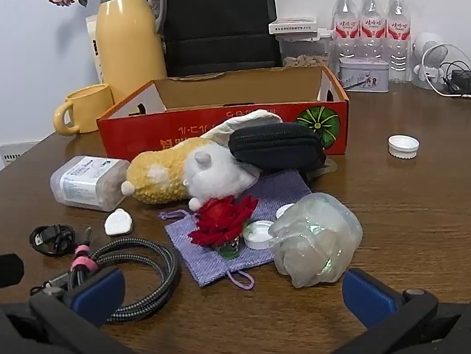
In Hebrew reading order, which of the plush toy @ (200, 169) or the purple pouch @ (278, 190) would be read first?
the purple pouch

After a 180-degree roll of the camera about its lens axis, is the black pouch @ (287, 145) pictured to the right or left of the plush toy @ (200, 169)?
left

